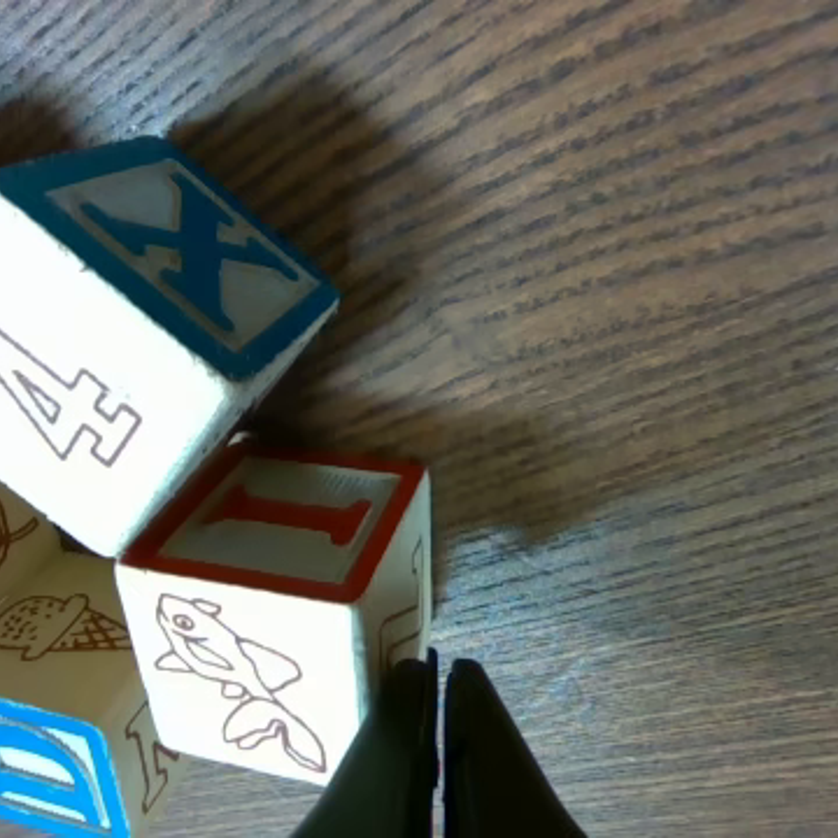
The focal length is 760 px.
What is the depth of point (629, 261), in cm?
8.5
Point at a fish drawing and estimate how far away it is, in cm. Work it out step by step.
Position in the image: (217, 655)
Opposite edges: (163, 631), (321, 745)
Apparent span = sqrt((321 - 163)^2 + (745 - 631)^2) = 195 px
Real span: about 2.3 cm
Depth = focal length * real span / apparent span = 760 * 2.3 / 195 = 9.0 cm
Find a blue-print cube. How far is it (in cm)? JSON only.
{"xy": [61, 764], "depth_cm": 10.6}
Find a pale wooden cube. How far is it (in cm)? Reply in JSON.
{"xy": [273, 578], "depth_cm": 8.3}
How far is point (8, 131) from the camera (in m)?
0.096
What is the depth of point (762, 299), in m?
0.083
